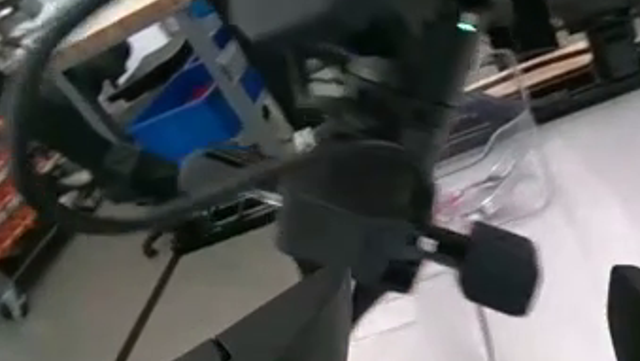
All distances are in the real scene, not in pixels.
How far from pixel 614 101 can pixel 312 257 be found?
504mm

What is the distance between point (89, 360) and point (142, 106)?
43.45 inches

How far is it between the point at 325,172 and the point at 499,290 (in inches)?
3.84

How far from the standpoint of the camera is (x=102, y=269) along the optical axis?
3.162 metres

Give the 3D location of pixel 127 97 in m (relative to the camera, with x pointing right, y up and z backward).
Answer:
(-0.927, 0.408, -3.222)

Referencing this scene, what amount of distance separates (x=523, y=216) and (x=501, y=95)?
22.2 centimetres

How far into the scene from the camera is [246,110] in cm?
259.6

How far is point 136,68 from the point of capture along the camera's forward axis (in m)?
3.417

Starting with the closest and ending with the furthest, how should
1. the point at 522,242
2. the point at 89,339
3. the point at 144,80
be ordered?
the point at 522,242
the point at 89,339
the point at 144,80

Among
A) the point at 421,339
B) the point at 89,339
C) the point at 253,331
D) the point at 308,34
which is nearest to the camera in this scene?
the point at 253,331

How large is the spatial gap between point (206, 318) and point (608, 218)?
6.476 feet

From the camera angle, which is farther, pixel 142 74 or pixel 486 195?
pixel 142 74

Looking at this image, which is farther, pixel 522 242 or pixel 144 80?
pixel 144 80

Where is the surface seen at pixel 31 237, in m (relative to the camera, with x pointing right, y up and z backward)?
(-1.517, -0.305, -3.566)

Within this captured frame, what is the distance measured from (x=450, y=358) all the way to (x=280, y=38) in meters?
0.338

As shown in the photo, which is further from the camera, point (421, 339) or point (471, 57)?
point (421, 339)

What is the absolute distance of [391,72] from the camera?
0.898 feet

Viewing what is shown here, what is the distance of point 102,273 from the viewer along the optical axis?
122.86 inches

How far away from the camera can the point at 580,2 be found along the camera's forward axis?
0.627 m

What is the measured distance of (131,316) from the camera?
262.3 cm

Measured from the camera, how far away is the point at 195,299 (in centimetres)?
246.8

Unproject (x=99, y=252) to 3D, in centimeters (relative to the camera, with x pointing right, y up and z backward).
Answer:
(-110.6, -36.8, -335.6)

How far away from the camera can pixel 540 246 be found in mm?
532
